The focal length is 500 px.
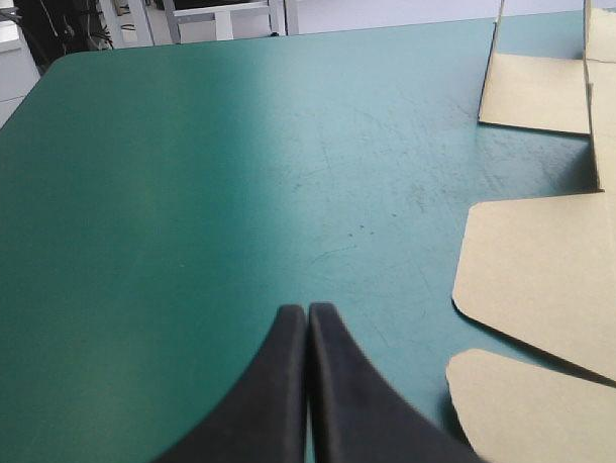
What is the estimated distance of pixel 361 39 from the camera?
2.248 feet

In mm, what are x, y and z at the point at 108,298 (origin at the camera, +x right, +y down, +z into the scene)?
(-142, 48, 358)

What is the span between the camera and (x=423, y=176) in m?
0.44

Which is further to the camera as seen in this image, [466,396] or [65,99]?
[65,99]

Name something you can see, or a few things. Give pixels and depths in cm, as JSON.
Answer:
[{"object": "box", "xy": [549, 275], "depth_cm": 35.1}]

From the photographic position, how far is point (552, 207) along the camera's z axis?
0.40m

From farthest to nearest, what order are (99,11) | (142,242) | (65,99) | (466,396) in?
(99,11) → (65,99) → (142,242) → (466,396)

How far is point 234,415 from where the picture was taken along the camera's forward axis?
0.07 m

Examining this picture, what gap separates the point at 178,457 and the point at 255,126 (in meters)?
0.48

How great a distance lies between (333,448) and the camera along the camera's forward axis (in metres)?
0.07

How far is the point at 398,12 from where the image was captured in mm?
2386

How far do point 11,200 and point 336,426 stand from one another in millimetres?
469

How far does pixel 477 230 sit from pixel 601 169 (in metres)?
0.14

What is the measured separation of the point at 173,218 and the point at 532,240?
28.5 centimetres

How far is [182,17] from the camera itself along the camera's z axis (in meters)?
2.42

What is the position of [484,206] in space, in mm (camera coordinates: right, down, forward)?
(143, -20, 409)

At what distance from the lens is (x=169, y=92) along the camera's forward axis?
1.963 ft

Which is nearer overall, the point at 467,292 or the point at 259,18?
the point at 467,292
